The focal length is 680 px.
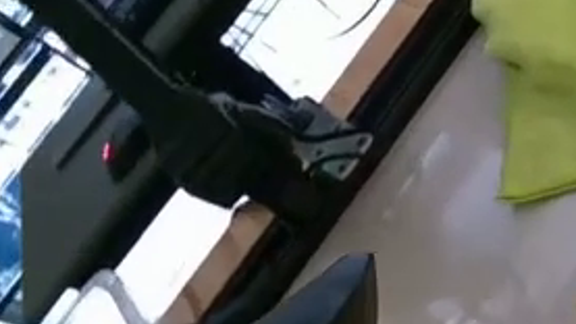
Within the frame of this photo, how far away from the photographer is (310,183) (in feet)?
2.132

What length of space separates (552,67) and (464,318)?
0.200 m

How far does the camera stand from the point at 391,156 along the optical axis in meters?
0.634

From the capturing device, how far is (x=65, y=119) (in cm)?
149.2

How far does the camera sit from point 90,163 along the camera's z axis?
1168 mm

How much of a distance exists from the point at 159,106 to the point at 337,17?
2799 mm

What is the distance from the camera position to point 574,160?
442 mm

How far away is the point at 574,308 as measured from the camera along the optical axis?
388 mm

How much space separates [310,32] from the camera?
3327 millimetres

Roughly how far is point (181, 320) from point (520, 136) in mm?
424

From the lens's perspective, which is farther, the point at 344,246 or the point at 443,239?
the point at 344,246

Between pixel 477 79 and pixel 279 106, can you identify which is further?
pixel 279 106

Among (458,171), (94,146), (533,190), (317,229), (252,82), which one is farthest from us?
(94,146)

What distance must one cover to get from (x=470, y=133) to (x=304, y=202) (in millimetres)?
170

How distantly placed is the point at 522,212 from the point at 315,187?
233 millimetres

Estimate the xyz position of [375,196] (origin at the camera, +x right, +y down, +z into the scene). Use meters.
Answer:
(0.082, 0.032, 0.622)

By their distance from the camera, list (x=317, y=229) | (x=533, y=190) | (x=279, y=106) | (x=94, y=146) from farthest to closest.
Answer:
(x=94, y=146), (x=279, y=106), (x=317, y=229), (x=533, y=190)

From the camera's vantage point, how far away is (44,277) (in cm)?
101.3

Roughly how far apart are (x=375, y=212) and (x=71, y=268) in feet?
1.685

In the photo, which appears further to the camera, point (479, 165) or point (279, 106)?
point (279, 106)

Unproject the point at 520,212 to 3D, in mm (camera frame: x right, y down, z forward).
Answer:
(168, 37, 467)

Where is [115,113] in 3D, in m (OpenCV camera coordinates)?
(-0.276, -0.081, 1.208)

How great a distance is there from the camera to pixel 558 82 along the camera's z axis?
18.88 inches
